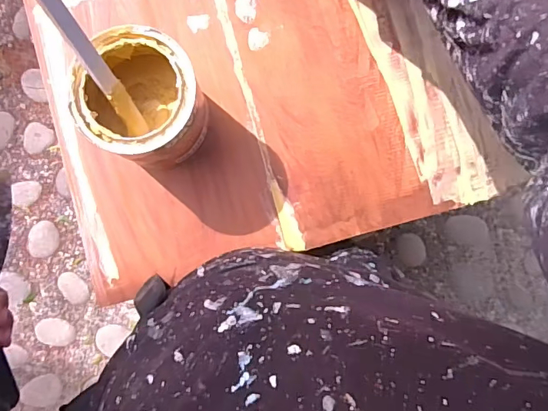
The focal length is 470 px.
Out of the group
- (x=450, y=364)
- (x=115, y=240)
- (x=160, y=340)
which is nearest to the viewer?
(x=450, y=364)

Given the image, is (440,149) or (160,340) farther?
(440,149)

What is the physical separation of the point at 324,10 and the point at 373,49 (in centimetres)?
7.0

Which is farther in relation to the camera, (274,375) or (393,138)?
(393,138)

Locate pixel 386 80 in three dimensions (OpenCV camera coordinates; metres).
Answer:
(0.123, -0.139, 0.520)

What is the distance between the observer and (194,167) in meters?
0.505

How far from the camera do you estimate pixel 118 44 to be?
1.242ft

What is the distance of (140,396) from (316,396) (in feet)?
0.436

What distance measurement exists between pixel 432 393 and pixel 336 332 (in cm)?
6.1

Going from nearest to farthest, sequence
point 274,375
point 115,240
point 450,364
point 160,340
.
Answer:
point 450,364 → point 274,375 → point 160,340 → point 115,240

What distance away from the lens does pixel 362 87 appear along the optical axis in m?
0.518

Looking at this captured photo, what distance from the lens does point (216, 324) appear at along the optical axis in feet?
0.987

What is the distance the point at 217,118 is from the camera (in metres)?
0.506

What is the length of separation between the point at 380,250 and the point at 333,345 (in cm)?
128.8

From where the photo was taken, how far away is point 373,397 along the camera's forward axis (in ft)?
0.638

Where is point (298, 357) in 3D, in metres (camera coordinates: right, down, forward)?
(0.011, 0.074, 0.237)

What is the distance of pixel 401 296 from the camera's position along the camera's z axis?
291 mm

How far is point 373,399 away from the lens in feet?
0.635

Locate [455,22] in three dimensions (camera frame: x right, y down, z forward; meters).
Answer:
(0.141, -0.144, 0.373)

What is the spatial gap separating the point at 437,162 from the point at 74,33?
1.268ft

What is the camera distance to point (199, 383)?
0.266m

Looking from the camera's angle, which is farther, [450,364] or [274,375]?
[274,375]

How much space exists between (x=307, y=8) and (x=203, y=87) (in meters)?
0.148
